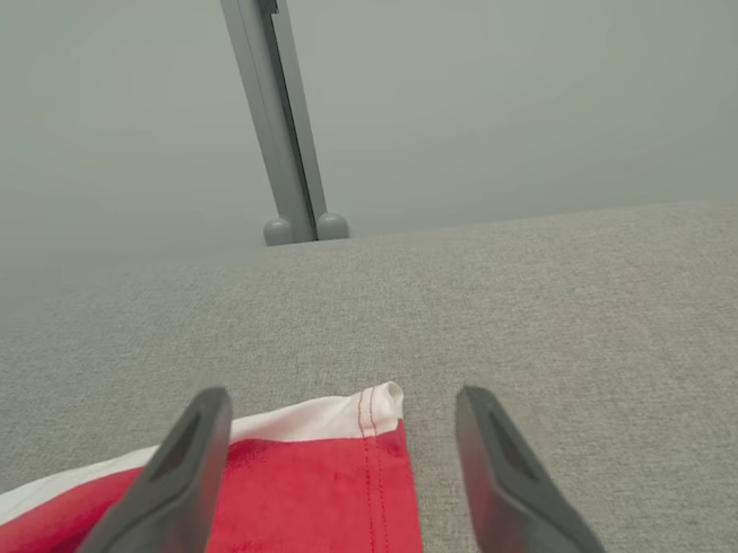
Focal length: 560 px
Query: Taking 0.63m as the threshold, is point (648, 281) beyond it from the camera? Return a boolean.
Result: False
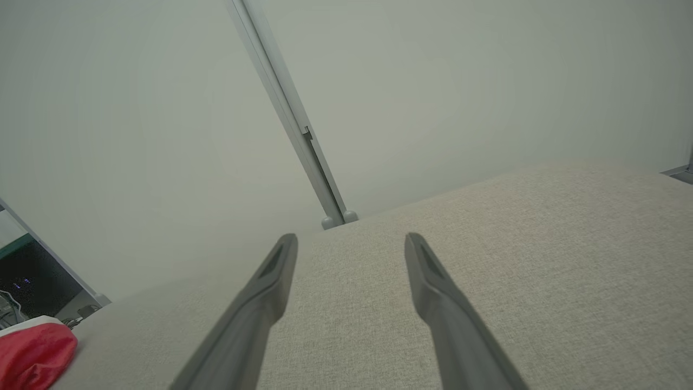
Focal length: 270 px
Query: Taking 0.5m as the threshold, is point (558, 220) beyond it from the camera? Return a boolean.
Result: False
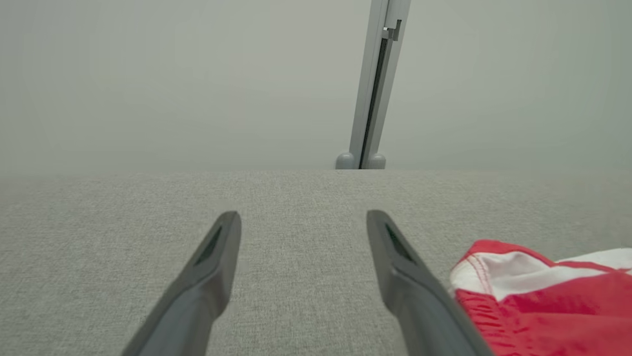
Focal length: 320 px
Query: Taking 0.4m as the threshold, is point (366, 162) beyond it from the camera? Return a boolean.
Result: True
